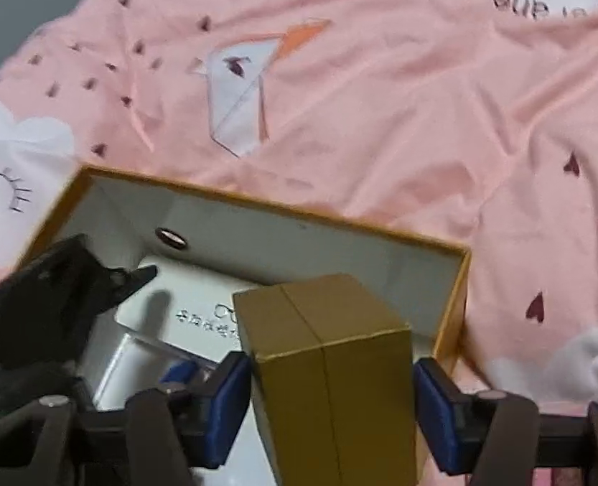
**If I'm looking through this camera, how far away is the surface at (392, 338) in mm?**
123 millimeters

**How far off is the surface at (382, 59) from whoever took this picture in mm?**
374 millimeters

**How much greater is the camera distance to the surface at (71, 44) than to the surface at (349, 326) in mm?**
308 millimeters

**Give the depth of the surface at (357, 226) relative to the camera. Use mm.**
228 millimeters

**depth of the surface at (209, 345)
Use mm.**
306 millimeters

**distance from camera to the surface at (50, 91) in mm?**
404 millimeters

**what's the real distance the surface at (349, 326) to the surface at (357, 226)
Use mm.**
104 millimeters

